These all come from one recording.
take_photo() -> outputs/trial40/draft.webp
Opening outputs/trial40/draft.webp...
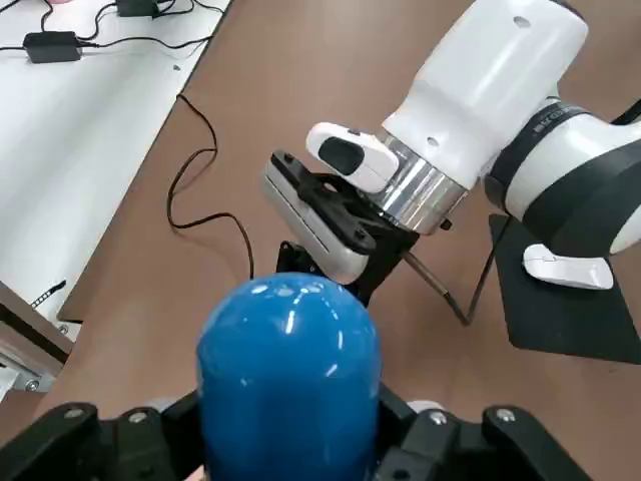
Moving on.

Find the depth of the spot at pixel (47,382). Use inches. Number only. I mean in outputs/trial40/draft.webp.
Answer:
15.1
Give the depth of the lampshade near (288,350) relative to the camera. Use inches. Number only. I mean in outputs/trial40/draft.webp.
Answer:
4.2
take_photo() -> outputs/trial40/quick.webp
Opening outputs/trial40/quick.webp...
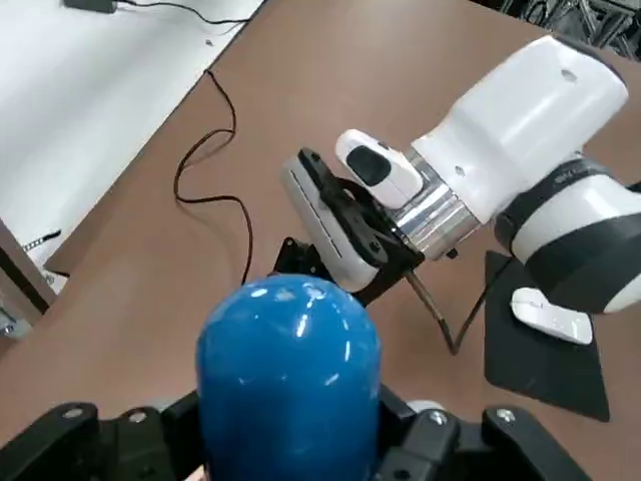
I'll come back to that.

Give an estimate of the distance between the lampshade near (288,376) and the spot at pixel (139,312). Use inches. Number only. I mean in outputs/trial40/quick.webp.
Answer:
14.7
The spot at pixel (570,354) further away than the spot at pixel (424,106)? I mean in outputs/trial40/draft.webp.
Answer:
yes
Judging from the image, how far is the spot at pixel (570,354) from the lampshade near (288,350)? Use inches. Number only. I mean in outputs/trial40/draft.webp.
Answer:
18.3
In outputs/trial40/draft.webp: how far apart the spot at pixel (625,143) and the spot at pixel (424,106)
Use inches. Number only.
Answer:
5.4
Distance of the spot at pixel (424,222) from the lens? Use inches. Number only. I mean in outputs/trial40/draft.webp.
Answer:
11.6
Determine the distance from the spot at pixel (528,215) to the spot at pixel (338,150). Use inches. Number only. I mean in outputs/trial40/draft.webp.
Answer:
6.2
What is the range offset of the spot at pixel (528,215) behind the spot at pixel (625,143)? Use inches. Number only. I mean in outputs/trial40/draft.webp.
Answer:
1.6
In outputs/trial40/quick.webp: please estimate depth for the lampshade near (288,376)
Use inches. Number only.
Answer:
4.0
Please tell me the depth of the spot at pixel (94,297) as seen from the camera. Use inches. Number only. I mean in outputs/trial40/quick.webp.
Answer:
16.5
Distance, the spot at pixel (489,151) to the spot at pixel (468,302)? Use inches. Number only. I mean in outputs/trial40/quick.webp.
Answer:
11.9
